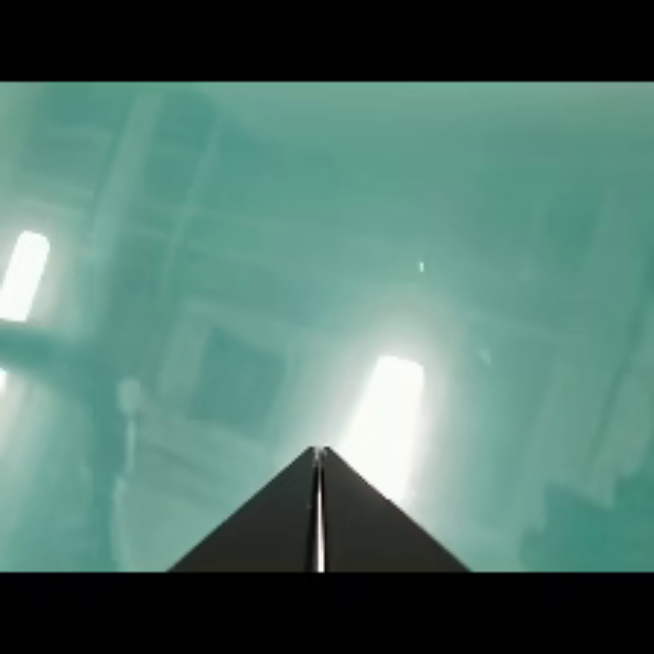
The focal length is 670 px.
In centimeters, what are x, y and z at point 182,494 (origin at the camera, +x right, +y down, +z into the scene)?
(-6.4, 8.3, 42.3)

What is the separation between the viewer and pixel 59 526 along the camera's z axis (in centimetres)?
45.3

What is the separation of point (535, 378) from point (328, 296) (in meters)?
0.132

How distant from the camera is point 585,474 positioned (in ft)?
1.181

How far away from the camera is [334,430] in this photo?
1.320 ft

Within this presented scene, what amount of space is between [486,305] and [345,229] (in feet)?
0.330

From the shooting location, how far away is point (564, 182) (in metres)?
0.384

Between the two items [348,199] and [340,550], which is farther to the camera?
[348,199]

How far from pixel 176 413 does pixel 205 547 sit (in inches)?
12.88

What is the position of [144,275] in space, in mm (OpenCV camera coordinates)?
(-98, -61, 469)

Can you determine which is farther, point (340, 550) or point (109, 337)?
point (109, 337)

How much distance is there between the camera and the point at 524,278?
38.4 cm

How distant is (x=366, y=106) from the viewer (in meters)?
0.442

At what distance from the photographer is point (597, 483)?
1.172 feet

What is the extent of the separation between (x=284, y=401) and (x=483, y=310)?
13.0cm

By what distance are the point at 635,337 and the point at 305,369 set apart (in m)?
0.184

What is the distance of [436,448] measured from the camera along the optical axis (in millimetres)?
388

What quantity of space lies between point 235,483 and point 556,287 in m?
0.220

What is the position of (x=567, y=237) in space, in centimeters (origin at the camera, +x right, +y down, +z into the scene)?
(16.0, -7.1, 37.9)

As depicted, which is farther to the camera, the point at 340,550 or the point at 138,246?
the point at 138,246

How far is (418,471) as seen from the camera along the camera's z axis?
0.388 meters
